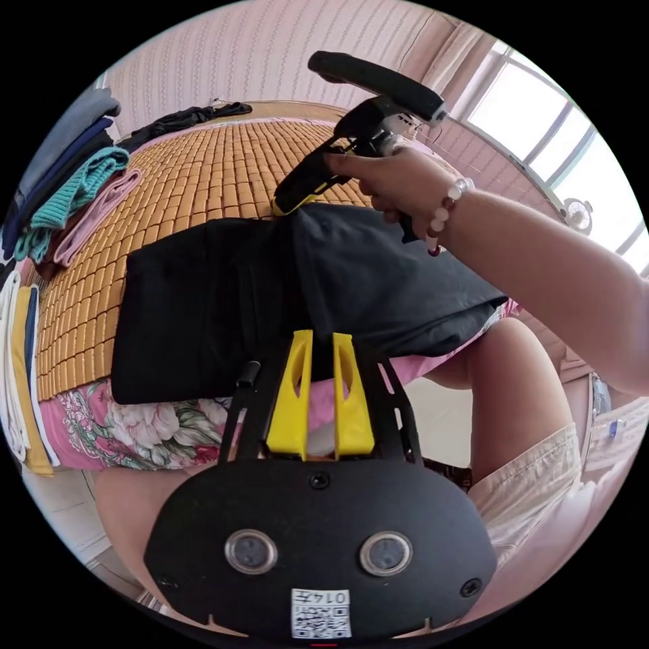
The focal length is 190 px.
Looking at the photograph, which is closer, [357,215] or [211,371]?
[211,371]

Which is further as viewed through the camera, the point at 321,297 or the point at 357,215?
the point at 357,215

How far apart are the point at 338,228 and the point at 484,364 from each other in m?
0.402

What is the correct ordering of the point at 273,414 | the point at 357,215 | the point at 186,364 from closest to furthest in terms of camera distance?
1. the point at 273,414
2. the point at 186,364
3. the point at 357,215

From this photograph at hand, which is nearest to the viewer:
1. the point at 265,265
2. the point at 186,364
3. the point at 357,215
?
the point at 186,364

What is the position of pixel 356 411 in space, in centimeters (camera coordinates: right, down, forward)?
(1.2, 3.3, 7.3)

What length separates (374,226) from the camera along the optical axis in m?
0.278

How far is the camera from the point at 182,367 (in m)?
0.146

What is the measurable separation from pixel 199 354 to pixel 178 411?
0.071 m

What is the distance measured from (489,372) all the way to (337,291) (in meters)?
0.363

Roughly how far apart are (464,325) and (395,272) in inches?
5.58

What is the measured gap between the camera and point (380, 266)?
0.807 feet

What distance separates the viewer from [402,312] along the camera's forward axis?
0.226 metres

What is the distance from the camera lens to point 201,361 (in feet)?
0.502

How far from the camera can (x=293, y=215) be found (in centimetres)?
22.9

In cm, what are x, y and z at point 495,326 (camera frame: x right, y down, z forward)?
(40.0, -1.0, 34.5)

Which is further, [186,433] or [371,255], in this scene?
[371,255]

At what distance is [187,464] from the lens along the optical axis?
0.161 metres

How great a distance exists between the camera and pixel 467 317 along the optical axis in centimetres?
25.9

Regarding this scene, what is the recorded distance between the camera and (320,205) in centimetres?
25.3

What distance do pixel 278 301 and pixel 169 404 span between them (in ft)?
0.543

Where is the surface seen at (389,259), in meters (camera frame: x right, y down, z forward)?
(0.091, -0.103, 0.253)

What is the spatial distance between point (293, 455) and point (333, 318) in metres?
0.160
